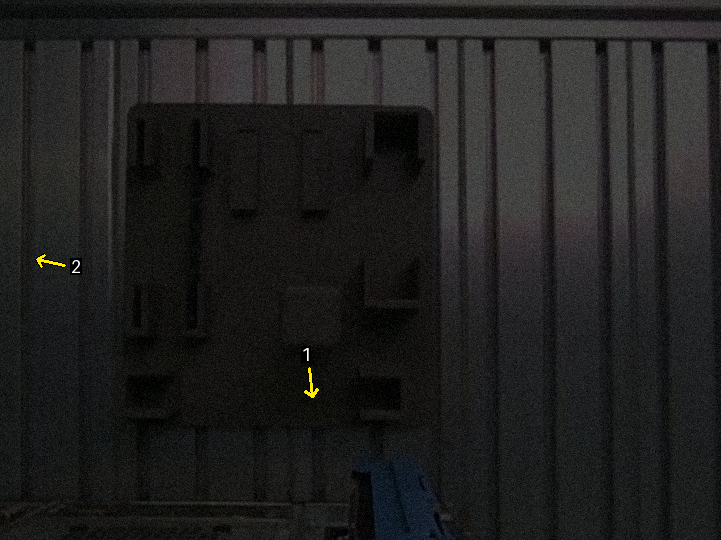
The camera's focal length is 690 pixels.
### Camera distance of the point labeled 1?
46 cm

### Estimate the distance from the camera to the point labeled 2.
47 cm

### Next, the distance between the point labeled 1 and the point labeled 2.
21 cm

